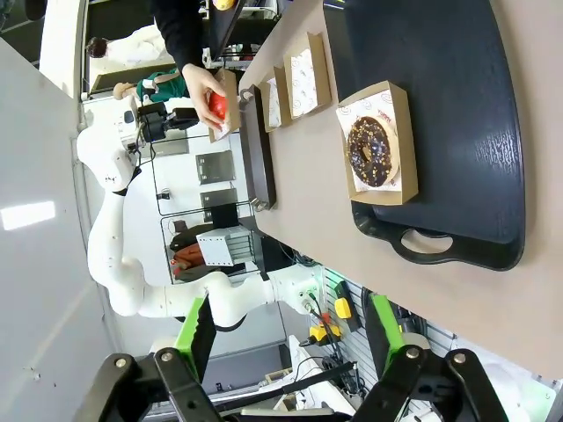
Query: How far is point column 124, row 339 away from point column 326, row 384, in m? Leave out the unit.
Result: 3.947
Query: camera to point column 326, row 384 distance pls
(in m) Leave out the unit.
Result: 1.011
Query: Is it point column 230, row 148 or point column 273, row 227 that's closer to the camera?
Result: point column 273, row 227
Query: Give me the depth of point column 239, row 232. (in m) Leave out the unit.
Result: 2.173
